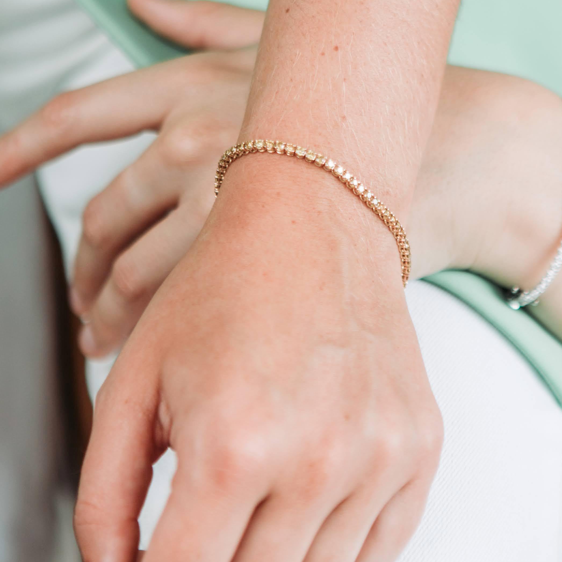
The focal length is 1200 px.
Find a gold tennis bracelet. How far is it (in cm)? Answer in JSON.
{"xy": [337, 173], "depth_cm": 28.6}
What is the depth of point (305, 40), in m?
0.30
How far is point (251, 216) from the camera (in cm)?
27.5
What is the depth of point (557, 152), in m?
0.36
